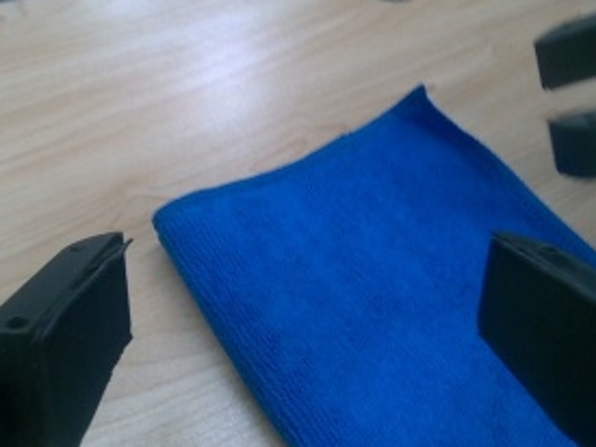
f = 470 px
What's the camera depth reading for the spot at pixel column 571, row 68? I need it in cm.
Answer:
19.7
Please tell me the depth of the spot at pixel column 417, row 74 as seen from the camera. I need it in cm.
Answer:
29.0
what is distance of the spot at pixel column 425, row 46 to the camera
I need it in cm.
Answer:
31.2
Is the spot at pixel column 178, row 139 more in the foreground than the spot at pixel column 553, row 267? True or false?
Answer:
false
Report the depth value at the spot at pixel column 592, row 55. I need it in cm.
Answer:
19.3
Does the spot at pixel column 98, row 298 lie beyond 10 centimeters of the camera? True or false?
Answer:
false
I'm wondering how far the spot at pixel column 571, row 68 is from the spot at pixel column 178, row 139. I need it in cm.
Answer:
16.9
